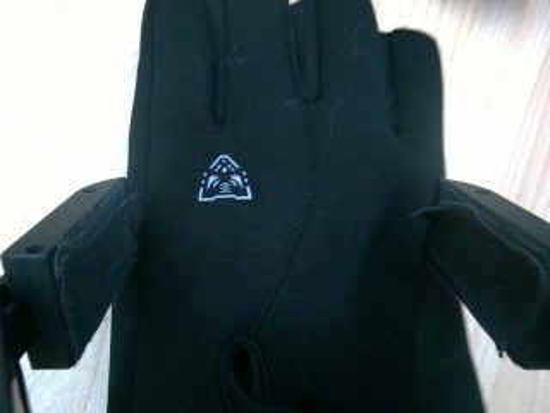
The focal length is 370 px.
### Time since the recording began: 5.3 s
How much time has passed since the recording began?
5.3 seconds have passed since the recording began.

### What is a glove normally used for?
Covering and protecting a hand

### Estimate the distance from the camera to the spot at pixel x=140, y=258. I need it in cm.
Around 10.6cm.

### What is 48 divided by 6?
48 divided by 6 is 8.

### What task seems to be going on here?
Gripping or handling a glove

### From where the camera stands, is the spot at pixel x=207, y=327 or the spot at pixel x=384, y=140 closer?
The spot at pixel x=207, y=327.

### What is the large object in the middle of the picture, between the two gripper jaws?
It is a black glove.

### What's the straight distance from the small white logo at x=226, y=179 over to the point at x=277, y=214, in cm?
Around 1.9cm.

